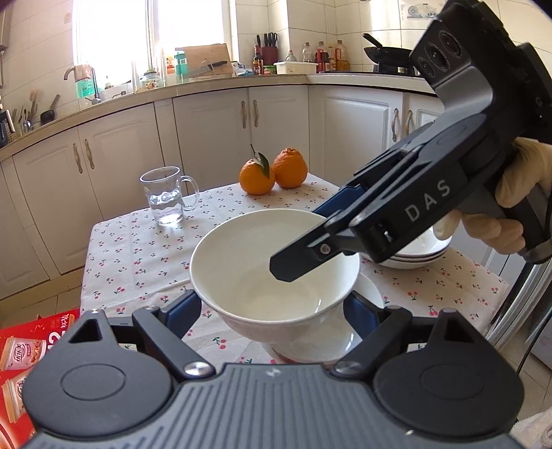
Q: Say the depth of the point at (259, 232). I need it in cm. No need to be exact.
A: 20cm
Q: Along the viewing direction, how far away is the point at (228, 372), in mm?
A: 55mm
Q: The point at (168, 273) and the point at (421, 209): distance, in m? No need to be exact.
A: 0.35m
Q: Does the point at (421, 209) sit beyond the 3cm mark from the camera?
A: yes
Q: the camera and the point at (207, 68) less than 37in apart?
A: no
